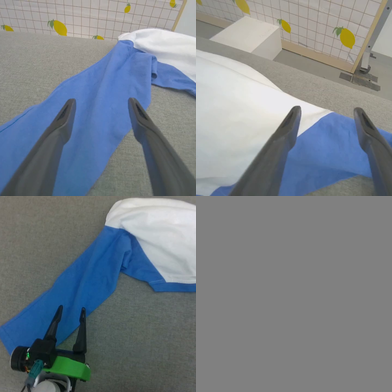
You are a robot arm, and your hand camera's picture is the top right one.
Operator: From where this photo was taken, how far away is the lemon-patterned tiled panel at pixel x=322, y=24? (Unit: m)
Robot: About 0.627 m from the camera.
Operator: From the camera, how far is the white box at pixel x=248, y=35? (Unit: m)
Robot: Looks like 0.711 m.
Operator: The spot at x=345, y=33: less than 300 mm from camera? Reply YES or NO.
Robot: NO
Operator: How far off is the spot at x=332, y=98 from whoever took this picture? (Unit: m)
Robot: 0.242 m from the camera.
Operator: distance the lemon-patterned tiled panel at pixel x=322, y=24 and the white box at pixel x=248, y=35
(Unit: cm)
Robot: Just about 36.6 cm.
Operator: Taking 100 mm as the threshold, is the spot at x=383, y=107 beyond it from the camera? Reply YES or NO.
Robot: YES
